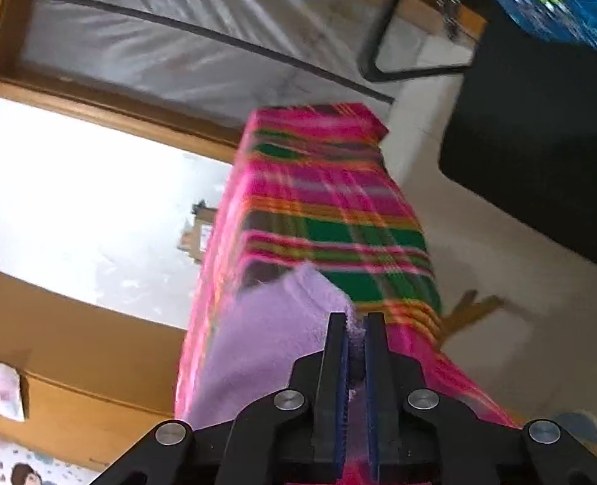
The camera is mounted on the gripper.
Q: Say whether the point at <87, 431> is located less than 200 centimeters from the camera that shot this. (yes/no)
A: Yes.
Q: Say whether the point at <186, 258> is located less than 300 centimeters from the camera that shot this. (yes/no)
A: Yes.
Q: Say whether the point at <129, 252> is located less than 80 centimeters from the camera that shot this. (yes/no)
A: No.
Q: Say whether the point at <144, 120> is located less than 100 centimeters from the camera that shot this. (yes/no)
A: No.
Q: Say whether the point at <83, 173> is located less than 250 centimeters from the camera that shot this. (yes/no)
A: Yes.
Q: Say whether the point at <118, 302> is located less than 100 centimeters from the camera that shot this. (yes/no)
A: No.
